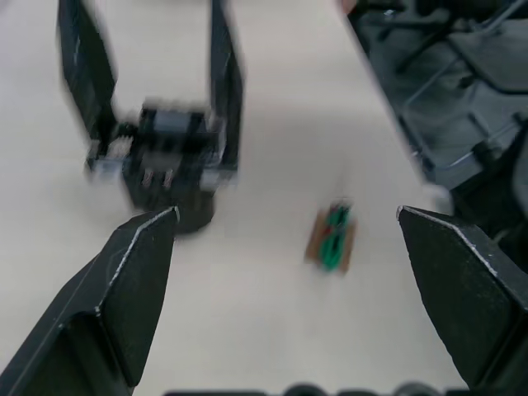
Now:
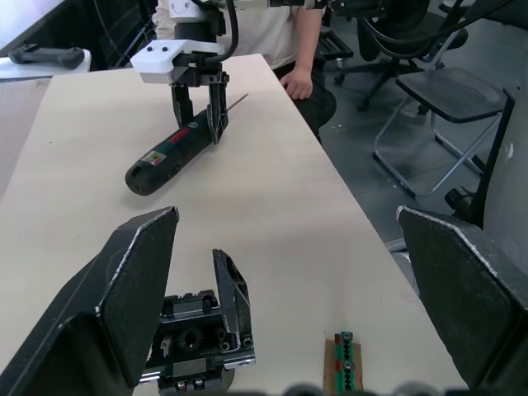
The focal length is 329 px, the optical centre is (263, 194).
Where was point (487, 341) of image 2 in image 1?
on the gripper
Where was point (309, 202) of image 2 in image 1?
[331, 90]
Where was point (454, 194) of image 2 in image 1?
[482, 146]
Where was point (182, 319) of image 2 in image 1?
[168, 125]
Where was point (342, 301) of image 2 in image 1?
[346, 181]
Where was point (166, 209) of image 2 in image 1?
on the gripper
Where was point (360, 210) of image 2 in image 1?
[385, 108]
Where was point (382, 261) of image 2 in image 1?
[398, 156]
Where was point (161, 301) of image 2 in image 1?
on the gripper
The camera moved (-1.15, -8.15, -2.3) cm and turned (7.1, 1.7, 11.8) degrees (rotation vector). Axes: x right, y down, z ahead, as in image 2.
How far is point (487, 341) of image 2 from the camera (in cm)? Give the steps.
In image 1: it moves with the camera, so can't triangulate
Depth by eye: about 6.4 cm
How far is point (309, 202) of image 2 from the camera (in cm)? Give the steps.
In image 1: (331, 90)
Lens distortion: small
Corrected for the turn = (331, 90) rotated by (-7.1, -1.7, -11.8) degrees = (301, 123)
Parallax in y = 123 - 202 = -79 px
Pixels from centre = 123 - 194 = -71 px
Depth = (focal length * move down - pixels from centre * move ahead) / parallax = (329 * (-8.15) - (-71) * (-2.3)) / (-79) = (-2681.35 - 163.3) / (-79) = -2844.65 / (-79) = 36.0 cm
